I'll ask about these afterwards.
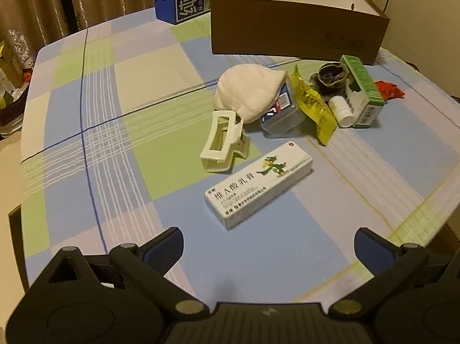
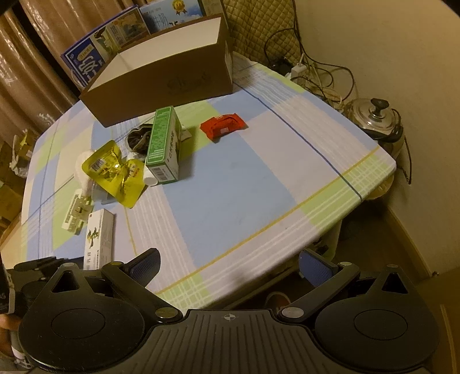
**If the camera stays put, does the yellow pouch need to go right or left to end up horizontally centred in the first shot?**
Left.

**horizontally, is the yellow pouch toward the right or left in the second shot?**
Left.

